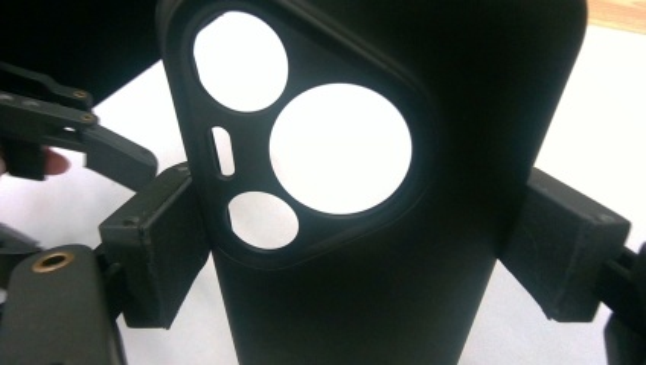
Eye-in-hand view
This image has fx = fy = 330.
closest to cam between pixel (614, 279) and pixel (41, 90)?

pixel (614, 279)

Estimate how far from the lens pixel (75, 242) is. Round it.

29 cm

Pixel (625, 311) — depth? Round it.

6 cm

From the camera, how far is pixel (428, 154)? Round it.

7 cm

